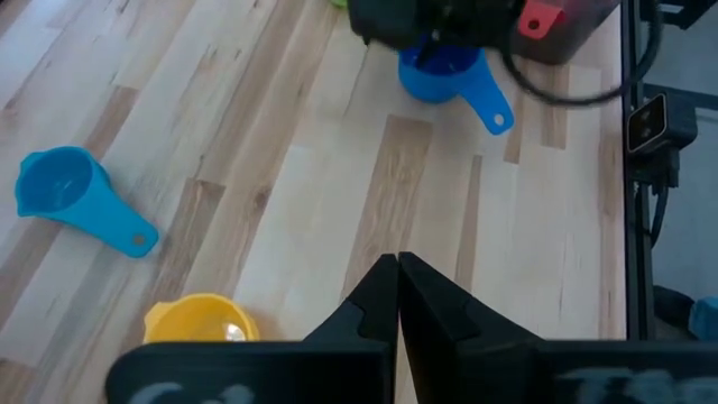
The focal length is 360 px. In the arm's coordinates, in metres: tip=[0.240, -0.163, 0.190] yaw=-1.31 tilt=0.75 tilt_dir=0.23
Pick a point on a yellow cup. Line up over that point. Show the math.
Yellow cup: at (203, 318)
Spot straight below the gripper: (369, 326)
Error right in the image ≈ -0.130 m
Error up in the image ≈ 0.005 m
Image right, in the arm's axes = (cos(yaw), sin(yaw)) = (cos(-1.31), sin(-1.31)) = (0.258, -0.966)
Image up, in the arm's axes = (-sin(yaw), cos(yaw)) = (0.966, 0.258)
Move = error right × image right + error up × image up = -0.130 × (0.258, -0.966) + 0.005 × (0.966, 0.258) = (-0.029, 0.127) m
Goal = tip + move = (0.240, -0.163) + (-0.029, 0.127) = (0.211, -0.036) m
Length of the move = √((-0.029)² + 0.127²) = 0.130 m
Lined up already (within 0.02 m)? 0.130 ≥ 0.02, so no
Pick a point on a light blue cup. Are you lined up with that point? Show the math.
Light blue cup: at (65, 194)
Spot straight below the gripper: (369, 326)
Error right in the image ≈ -0.285 m
Error up in the image ≈ 0.116 m
Image right, in the arm's axes = (cos(yaw), sin(yaw)) = (cos(-1.31), sin(-1.31)) = (0.258, -0.966)
Image up, in the arm's axes = (-sin(yaw), cos(yaw)) = (0.966, 0.258)
Move = error right × image right + error up × image up = -0.285 × (0.258, -0.966) + 0.116 × (0.966, 0.258) = (0.039, 0.305) m
Goal = tip + move = (0.240, -0.163) + (0.039, 0.305) = (0.279, 0.142) m
Length of the move = √(0.039² + 0.305²) = 0.307 m
Lined up (within 0.02 m)? 0.307 ≥ 0.02, so no
